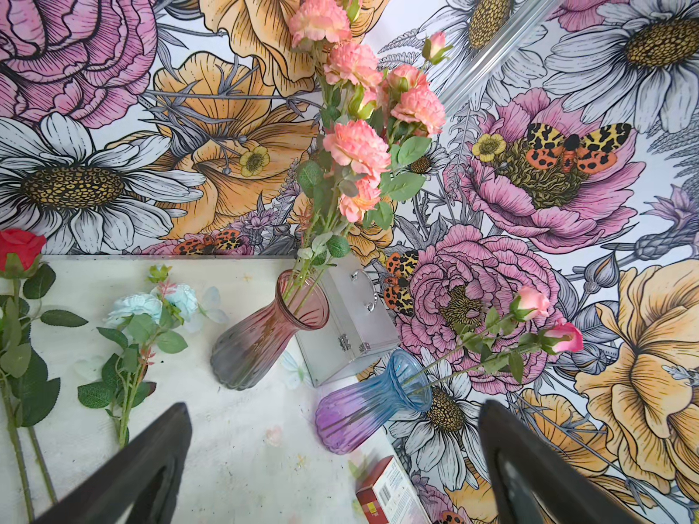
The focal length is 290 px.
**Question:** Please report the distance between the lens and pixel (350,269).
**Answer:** approximately 28.9 in

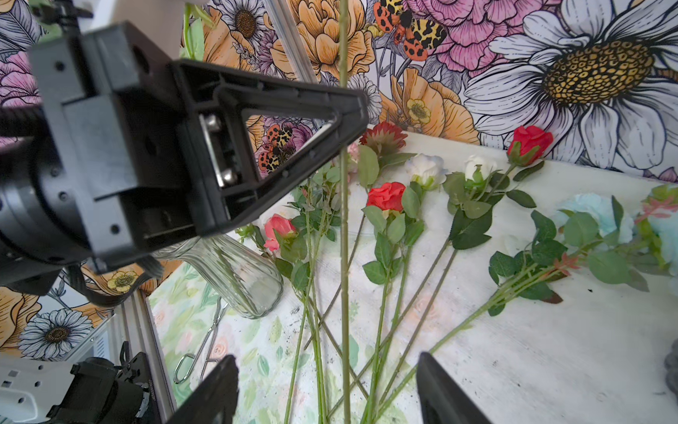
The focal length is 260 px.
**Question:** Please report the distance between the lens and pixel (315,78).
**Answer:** approximately 30.8 in

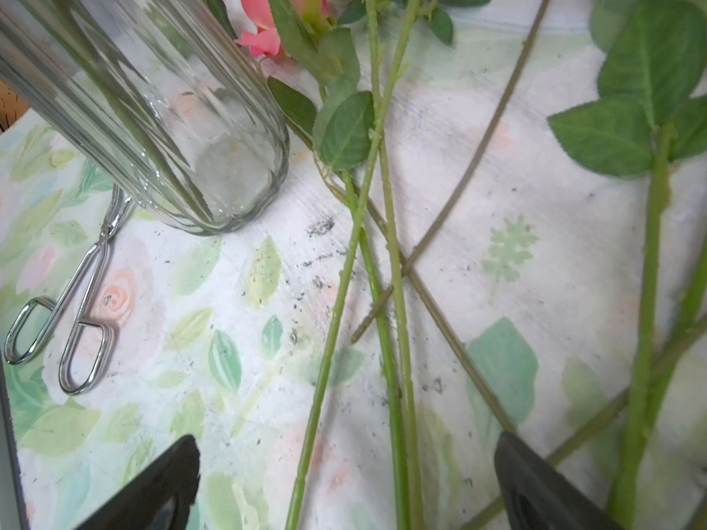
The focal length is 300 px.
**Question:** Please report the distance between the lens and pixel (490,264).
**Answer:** approximately 6.0 in

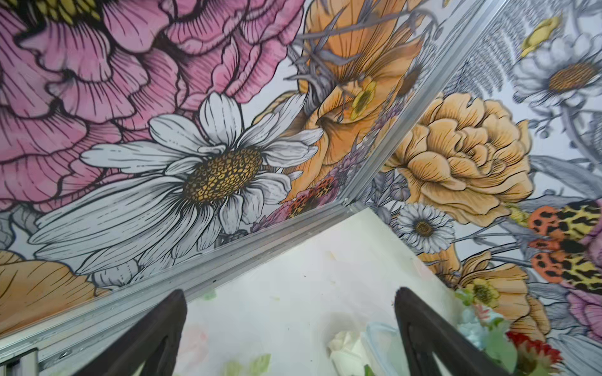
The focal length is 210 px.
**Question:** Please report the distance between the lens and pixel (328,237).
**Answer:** approximately 18.0 in

